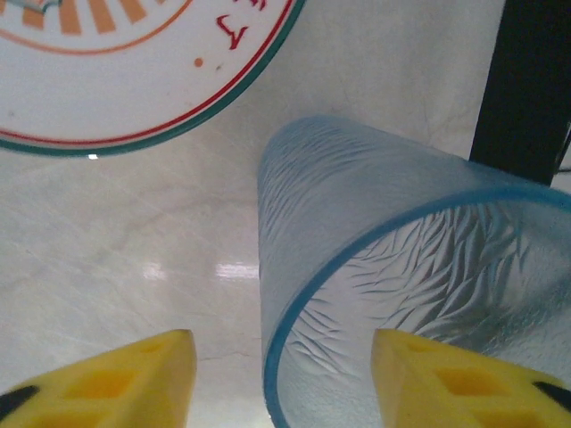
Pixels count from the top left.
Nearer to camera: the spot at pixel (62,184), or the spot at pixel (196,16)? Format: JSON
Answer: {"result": "spot at pixel (196,16)"}
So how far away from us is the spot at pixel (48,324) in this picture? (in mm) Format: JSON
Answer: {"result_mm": 222}
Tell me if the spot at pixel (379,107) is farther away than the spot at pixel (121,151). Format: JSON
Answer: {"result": true}
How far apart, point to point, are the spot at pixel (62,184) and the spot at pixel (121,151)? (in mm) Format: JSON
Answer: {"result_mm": 64}
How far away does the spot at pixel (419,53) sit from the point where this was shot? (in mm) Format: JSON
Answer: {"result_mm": 180}
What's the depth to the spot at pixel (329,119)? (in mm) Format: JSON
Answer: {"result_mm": 184}
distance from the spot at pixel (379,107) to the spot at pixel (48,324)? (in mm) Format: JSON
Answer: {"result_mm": 242}
